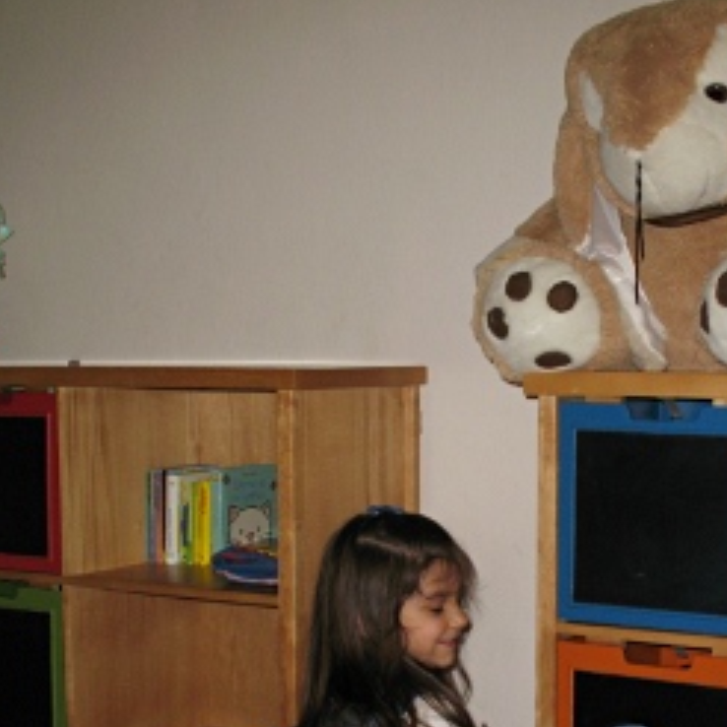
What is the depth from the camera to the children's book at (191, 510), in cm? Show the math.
Edge pixels: (191, 467), (189, 565)
Actual size across the view ≈ 19.6 cm
Apparent size = sqrt((191 - 189)^2 + (565 - 467)^2) = 98 px
Focal length ≈ 1580 px
Depth = focal length * actual size / apparent size = 1580 * 19.6 / 98 = 316.0 cm
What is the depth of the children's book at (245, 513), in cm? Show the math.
Edge pixels: (245, 464), (245, 547)
Actual size across the view ≈ 16.9 cm
Apparent size = 547 - 464 = 83 px
Depth = focal length * actual size / apparent size = 1580 * 16.9 / 83 = 321.7 cm
